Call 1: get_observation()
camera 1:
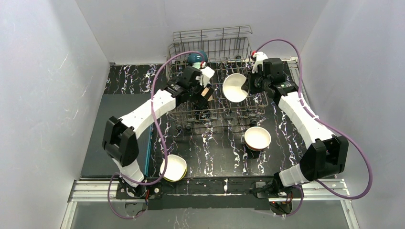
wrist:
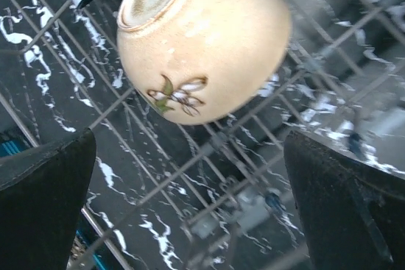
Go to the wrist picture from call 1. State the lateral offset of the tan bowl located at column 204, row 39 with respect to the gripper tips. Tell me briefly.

Maybe 0.3 inches right.

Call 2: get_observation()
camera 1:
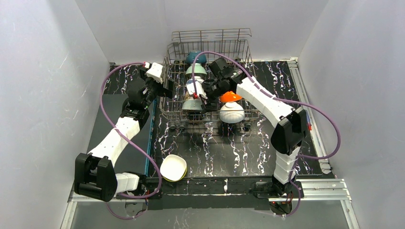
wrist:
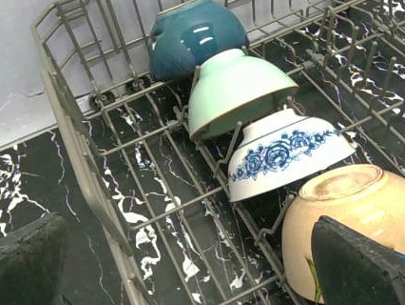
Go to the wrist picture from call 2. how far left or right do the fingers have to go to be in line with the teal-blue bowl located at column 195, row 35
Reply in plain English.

Roughly 0.1 inches right for the teal-blue bowl located at column 195, row 35.

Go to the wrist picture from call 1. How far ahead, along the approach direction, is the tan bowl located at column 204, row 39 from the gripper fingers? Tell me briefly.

1.9 inches in the pointing direction.

